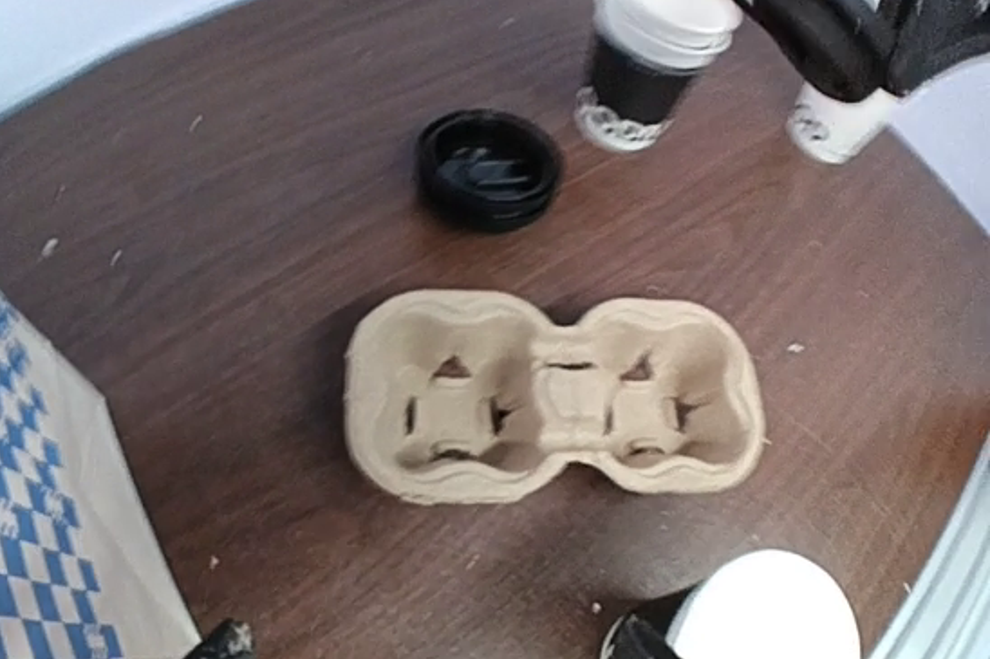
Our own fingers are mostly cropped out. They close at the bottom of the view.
The brown pulp cup carrier at pixel column 477, row 396 sits 23.6cm from the gripper's fingertips.
The lateral shift required before the jaws line up with the blue-and-white checked paper bag at pixel column 8, row 598 is 10.6cm left.
Centering the tool tip on the lid at pixel column 486, row 161 calls for a sideways translation of 3.2cm right.
To be level with the blue-and-white checked paper bag at pixel column 8, row 598, the gripper must still advance 1.6cm.
